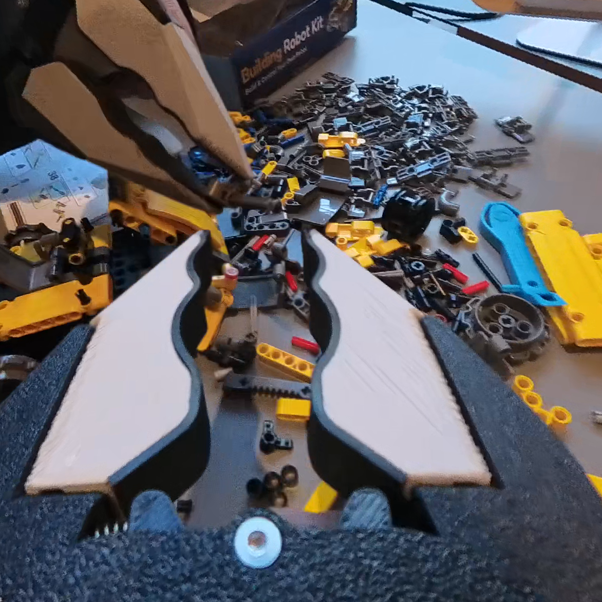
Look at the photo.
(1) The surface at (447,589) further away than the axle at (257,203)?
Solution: No.
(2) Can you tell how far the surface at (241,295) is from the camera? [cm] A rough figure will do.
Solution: Approx. 26 cm.
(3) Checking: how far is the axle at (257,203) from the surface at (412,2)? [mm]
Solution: Approx. 532 mm.
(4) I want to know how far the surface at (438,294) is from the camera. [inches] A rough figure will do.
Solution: Approx. 10 in.
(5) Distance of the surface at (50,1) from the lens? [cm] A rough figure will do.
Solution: Approx. 15 cm.
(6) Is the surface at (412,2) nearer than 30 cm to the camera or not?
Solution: No.
